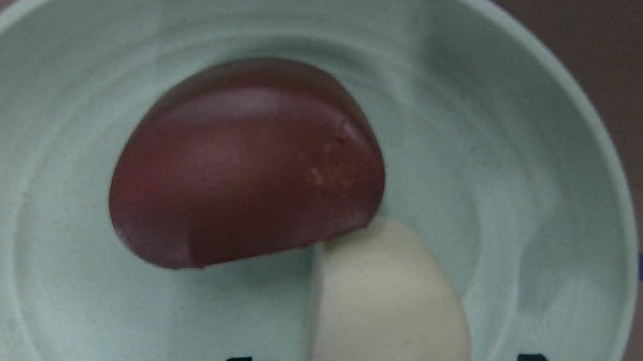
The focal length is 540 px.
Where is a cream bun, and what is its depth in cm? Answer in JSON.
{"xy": [389, 345], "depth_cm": 13.1}
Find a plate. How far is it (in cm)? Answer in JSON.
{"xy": [524, 136], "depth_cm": 14.4}
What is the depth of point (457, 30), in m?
0.127
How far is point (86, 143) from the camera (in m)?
0.144
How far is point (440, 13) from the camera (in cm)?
12.4
